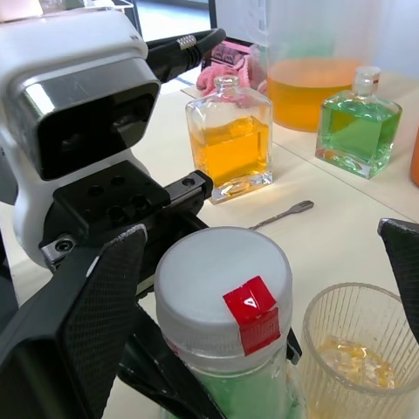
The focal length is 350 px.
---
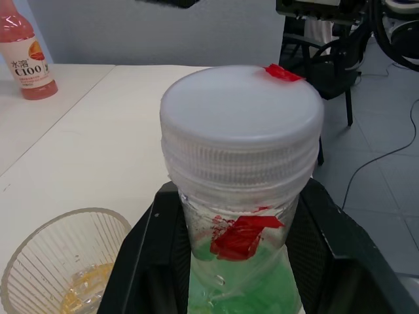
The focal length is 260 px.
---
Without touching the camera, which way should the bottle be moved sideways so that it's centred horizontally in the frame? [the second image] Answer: right
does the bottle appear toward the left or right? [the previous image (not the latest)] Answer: right
